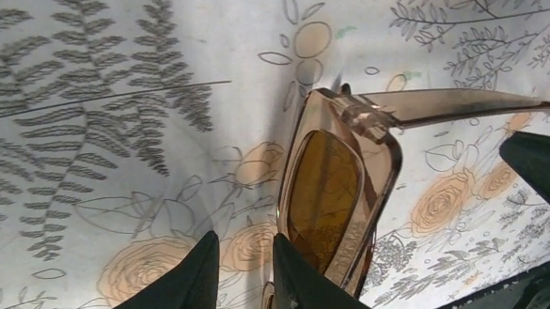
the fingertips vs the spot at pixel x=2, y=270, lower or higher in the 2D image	higher
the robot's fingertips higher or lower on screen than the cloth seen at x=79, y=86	lower
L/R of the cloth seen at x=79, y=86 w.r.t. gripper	left
